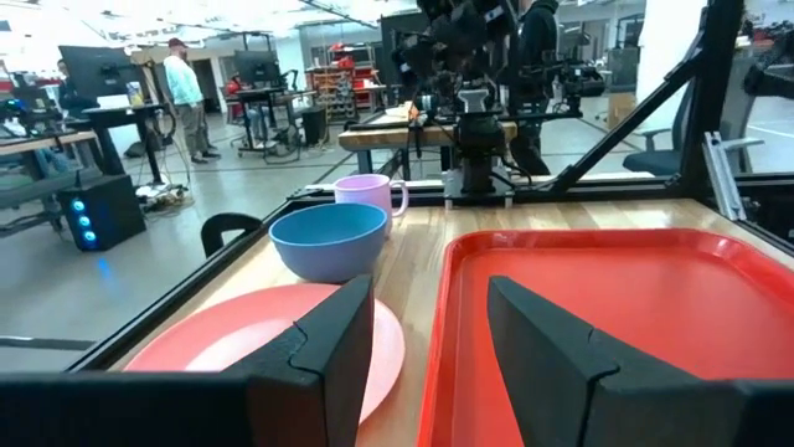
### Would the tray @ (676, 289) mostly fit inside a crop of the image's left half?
no

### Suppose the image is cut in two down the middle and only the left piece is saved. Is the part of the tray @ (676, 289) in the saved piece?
no

